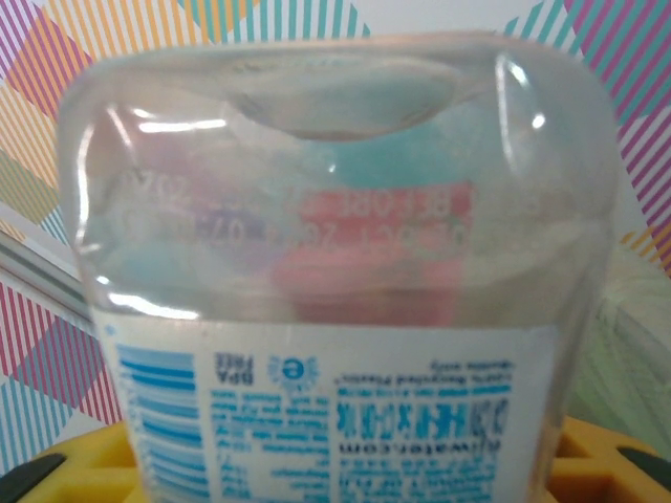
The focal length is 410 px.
Prompt: between the surface at (x=649, y=203) and the surface at (x=628, y=334) which is further from camera
Response: the surface at (x=649, y=203)

Prompt: From where the camera stands, is the surface at (x=637, y=28) or the surface at (x=200, y=31) closer?
Response: the surface at (x=637, y=28)

Prompt: In terms of distance to the camera, which is greater: the surface at (x=39, y=419) or the surface at (x=580, y=60)?
Response: the surface at (x=39, y=419)

Prompt: depth of the surface at (x=72, y=455)
Round it.
Response: about 6 cm

